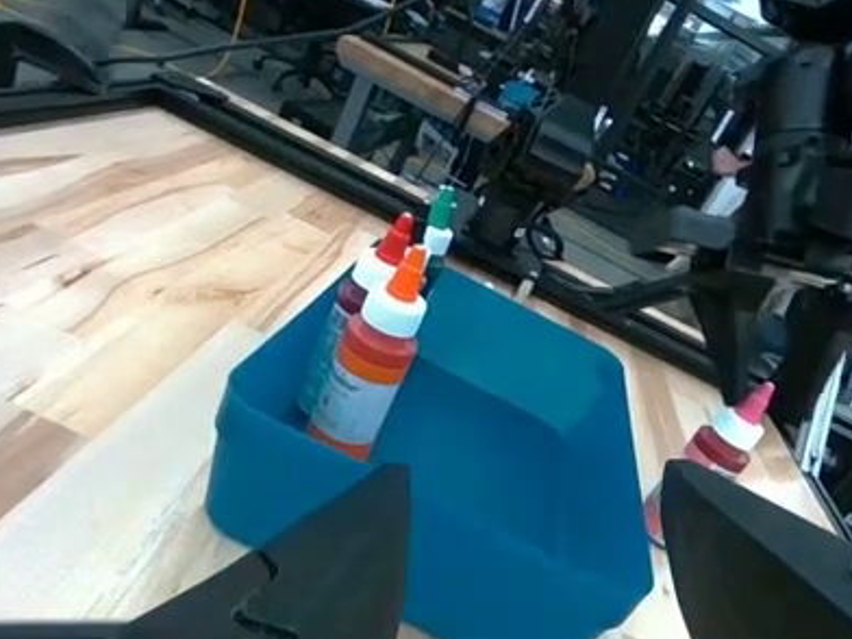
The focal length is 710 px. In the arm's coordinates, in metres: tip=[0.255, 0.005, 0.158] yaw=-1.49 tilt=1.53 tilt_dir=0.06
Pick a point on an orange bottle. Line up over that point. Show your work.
Orange bottle: pixel (374, 355)
Spot straight below the gripper: below the image
Gap right in the image: about -0.028 m
Gap up in the image: about 0.206 m
Image right, in the arm's axes = (cos(yaw), sin(yaw)) = (cos(-1.49), sin(-1.49)) = (0.081, -0.997)
Image up, in the arm's axes = (-sin(yaw), cos(yaw)) = (0.997, 0.081)
Move = gap right * image right + gap up * image up = -0.028 * (0.081, -0.997) + 0.206 * (0.997, 0.081) = (0.203, 0.045) m
Target = tip + move = (0.255, 0.005) + (0.203, 0.045) = (0.458, 0.050) m
Distance to move = sqrt(0.203^2 + 0.045^2) = 0.208 m
Lined up already (within 0.02 m)? 0.208 >= 0.02, so no
